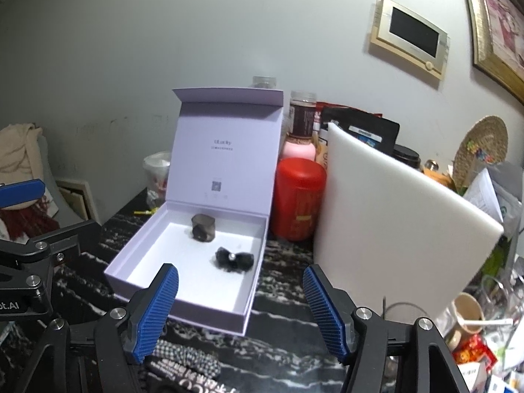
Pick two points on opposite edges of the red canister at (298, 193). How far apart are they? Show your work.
Physical span ~ 16.9 cm
Edge pixels: (293, 241), (303, 158)
Span in the image = sqrt((303 - 293)**2 + (241 - 158)**2) = 84 px
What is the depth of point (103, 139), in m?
0.734
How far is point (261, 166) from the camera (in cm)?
43.8
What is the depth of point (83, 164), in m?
0.826
